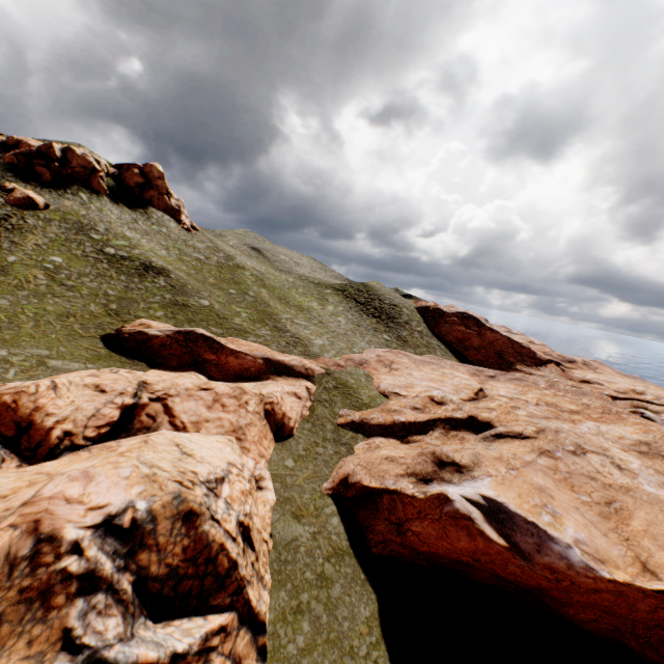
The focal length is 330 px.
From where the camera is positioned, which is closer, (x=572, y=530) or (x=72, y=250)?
(x=572, y=530)

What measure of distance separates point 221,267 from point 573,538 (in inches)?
1918

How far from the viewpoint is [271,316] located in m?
41.6

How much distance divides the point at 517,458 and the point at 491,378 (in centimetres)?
2476

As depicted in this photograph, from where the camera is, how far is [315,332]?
42375mm

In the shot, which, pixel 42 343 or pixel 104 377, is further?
pixel 42 343

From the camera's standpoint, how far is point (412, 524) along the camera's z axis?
58.9 ft

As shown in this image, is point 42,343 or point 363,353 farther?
point 363,353

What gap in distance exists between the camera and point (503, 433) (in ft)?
87.6

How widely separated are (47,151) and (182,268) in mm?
24280

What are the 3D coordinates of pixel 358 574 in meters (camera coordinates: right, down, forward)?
(1.41, 12.87, 17.64)

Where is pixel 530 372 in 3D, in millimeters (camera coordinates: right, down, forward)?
(34130, 7040, 57031)

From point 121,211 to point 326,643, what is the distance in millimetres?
55686

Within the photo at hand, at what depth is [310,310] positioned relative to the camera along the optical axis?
162 feet

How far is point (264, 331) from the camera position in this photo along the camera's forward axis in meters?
37.8

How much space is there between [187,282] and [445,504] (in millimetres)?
36032

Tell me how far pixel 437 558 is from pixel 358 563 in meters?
4.48

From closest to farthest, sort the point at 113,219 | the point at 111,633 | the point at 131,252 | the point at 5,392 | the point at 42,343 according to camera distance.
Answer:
the point at 111,633 → the point at 5,392 → the point at 42,343 → the point at 131,252 → the point at 113,219

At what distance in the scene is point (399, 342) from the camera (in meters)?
51.6

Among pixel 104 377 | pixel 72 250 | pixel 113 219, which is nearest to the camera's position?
pixel 104 377

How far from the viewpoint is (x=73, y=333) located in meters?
26.4

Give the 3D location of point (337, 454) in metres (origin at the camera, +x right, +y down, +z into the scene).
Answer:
(0.43, 9.27, 25.03)

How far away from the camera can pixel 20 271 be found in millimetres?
30000
